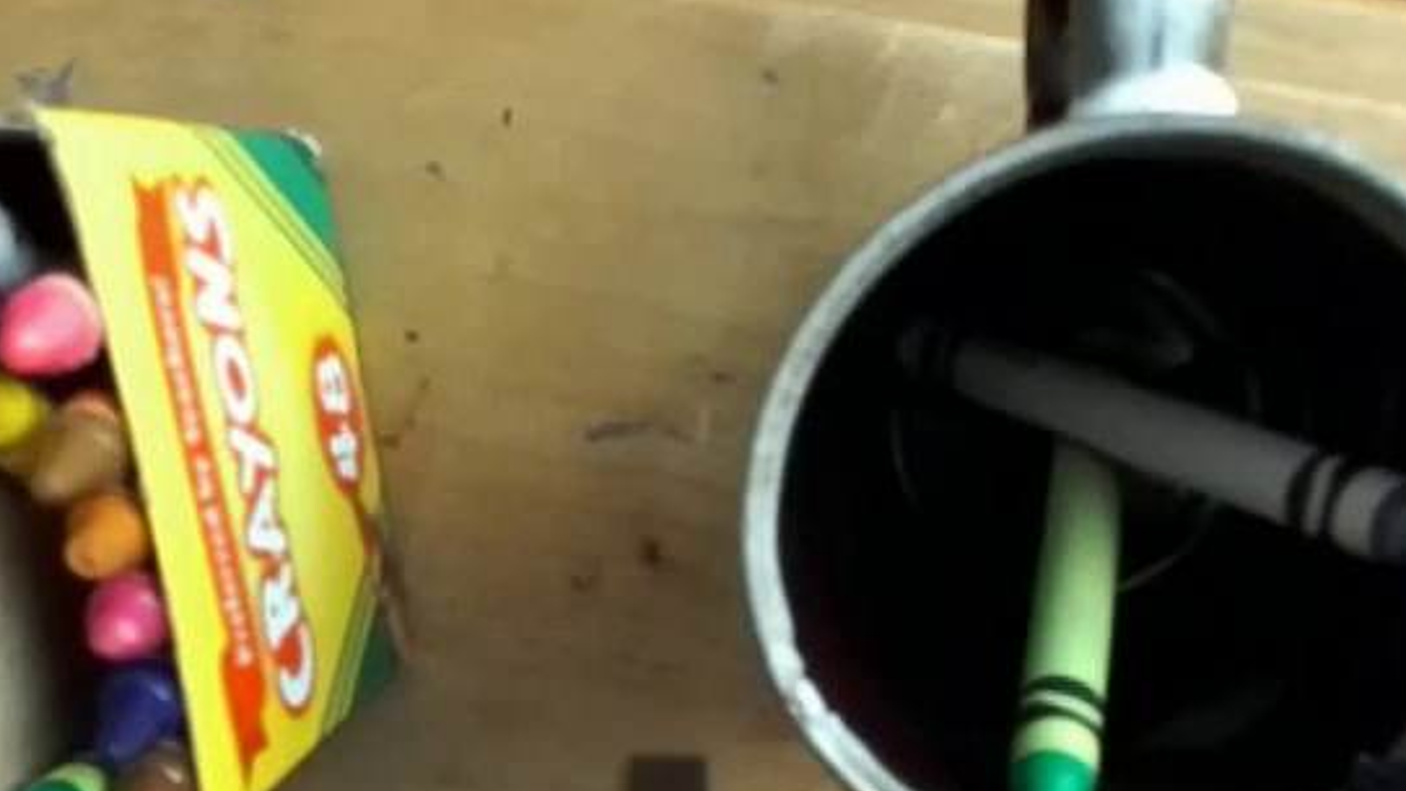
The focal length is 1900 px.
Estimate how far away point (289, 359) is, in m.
0.233
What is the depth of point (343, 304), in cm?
25.9
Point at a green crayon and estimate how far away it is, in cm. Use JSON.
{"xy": [1038, 727], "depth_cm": 18.9}
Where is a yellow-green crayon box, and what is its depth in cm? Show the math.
Position in the image: (198, 200)
Endpoints: (175, 122), (321, 744)
Size in pixels = sqrt((321 - 175)^2 + (744 - 122)^2) = 639 px
Actual size ≈ 7.2 cm
Depth = focal length * actual size / size in pixels = 1900 * 7.2 / 639 = 21.4 cm
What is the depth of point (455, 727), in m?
0.278
